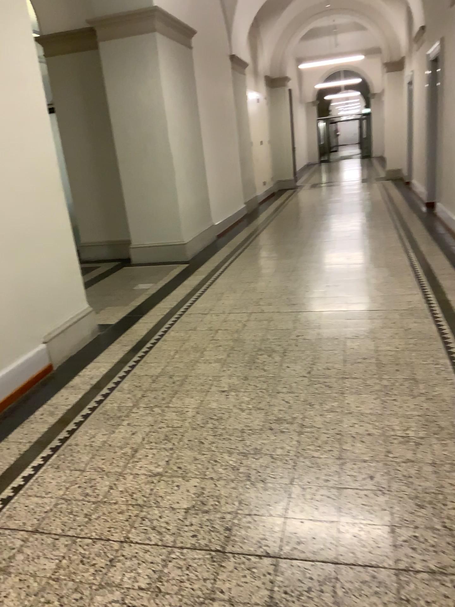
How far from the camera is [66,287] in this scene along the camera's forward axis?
151 inches

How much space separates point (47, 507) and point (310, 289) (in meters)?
3.16

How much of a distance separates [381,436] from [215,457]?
80 centimetres

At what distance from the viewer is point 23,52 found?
10.8ft

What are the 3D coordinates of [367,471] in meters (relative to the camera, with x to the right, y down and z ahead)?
(0.60, 0.75, 2.16)

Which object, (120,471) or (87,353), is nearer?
(120,471)

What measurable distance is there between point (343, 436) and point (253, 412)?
522 millimetres

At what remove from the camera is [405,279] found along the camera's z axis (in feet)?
15.4

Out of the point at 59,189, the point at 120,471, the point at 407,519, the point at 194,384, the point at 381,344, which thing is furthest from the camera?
the point at 59,189

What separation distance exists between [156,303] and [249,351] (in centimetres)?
158

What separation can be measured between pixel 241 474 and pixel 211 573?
0.54m

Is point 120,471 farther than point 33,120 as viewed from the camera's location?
No

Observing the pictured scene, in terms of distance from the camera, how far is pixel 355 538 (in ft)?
5.96

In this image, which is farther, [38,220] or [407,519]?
[38,220]

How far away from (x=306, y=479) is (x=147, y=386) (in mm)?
1351

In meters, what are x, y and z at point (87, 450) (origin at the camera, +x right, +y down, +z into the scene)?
(-0.70, 0.78, 2.56)

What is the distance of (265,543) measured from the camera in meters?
1.85

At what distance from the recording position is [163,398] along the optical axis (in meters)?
3.02

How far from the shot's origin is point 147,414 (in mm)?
2850

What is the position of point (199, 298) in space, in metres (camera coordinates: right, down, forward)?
(-0.26, 0.02, 4.85)

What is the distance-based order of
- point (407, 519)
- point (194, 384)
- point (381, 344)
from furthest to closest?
point (381, 344) → point (194, 384) → point (407, 519)

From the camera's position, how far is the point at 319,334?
12.1 feet

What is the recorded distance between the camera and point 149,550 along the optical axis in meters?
1.88
